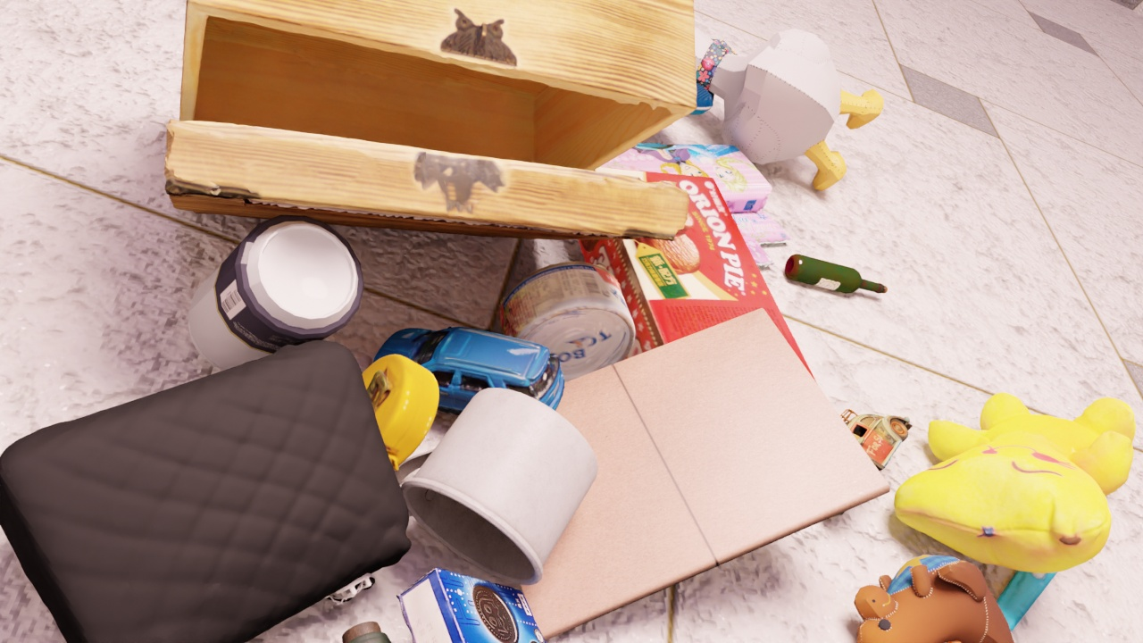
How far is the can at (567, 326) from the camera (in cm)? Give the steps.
Edge pixels: (503, 333), (620, 286)
True span ≈ 8.4 cm
Span in pixels = sqrt((620 - 503)^2 + (333 - 286)^2) = 126 px
Focal length ≈ 820 px
Depth = focal length * true span / span in pixels = 820 * 8.4 / 126 = 54.7 cm
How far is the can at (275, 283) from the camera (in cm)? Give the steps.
Edge pixels: (187, 317), (359, 262)
True span ≈ 9.9 cm
Span in pixels = sqrt((359 - 187)^2 + (317 - 262)^2) = 181 px
Depth = focal length * true span / span in pixels = 820 * 9.9 / 181 = 44.9 cm
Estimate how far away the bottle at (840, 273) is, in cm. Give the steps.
Edge pixels: (785, 265), (887, 290)
True span ≈ 9.9 cm
Span in pixels = sqrt((887 - 785)^2 + (290 - 265)^2) = 105 px
Depth = focal length * true span / span in pixels = 820 * 9.9 / 105 = 77.3 cm
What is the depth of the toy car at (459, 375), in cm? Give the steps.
Edge pixels: (375, 358), (550, 353)
True span ≈ 10.7 cm
Span in pixels = sqrt((550 - 375)^2 + (358 - 353)^2) = 175 px
Depth = focal length * true span / span in pixels = 820 * 10.7 / 175 = 50.1 cm
